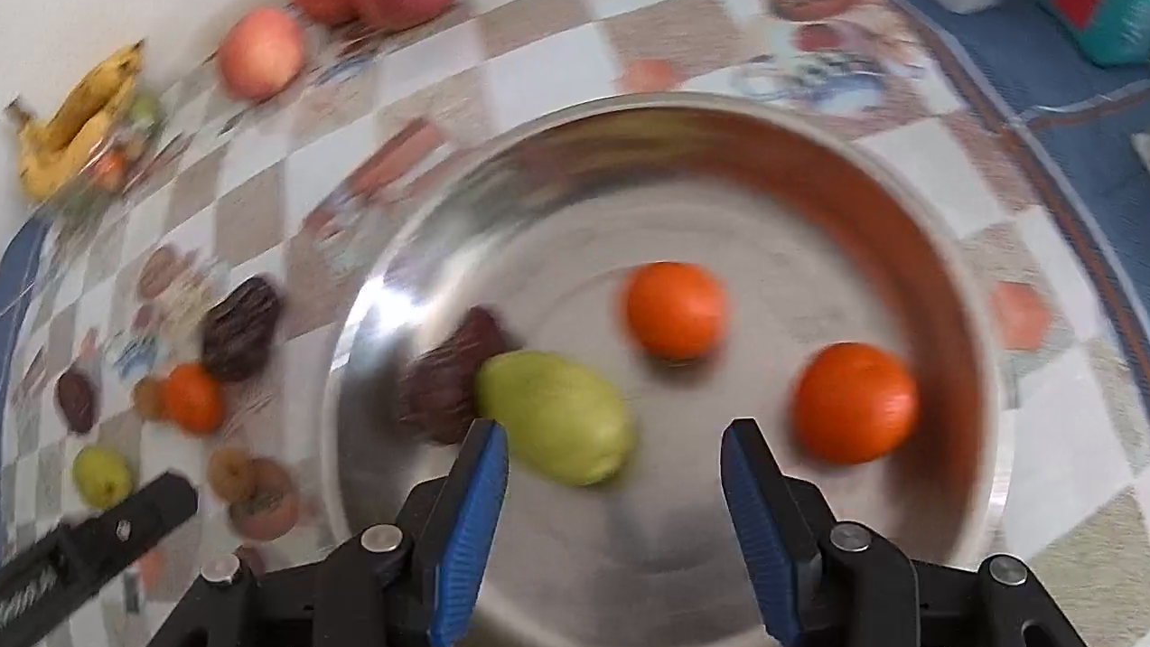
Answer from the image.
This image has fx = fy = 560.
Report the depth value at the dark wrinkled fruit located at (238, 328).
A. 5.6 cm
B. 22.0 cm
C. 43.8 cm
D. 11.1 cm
B.
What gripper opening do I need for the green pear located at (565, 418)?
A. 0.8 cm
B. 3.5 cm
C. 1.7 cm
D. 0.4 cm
B.
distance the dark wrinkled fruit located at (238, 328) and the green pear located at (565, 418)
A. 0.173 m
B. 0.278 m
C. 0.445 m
A.
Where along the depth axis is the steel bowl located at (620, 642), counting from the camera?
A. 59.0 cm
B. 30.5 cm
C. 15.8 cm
C.
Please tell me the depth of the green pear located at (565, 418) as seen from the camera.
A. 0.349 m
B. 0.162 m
B.
